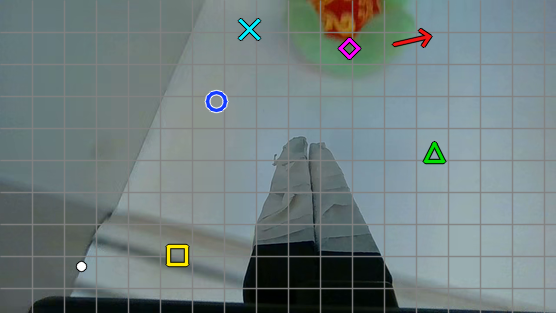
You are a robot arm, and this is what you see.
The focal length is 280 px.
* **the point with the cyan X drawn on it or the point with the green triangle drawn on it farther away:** The point with the cyan X drawn on it
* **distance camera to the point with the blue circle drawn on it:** 28.2 cm
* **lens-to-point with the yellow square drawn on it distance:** 24.6 cm
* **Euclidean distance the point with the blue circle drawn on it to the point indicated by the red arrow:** 22.2 cm
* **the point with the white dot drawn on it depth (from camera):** 25.1 cm
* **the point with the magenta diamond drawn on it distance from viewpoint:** 28.5 cm
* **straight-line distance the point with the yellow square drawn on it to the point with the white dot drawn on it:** 8.9 cm
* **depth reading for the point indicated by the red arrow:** 27.9 cm
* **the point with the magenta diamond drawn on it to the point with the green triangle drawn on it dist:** 13.1 cm
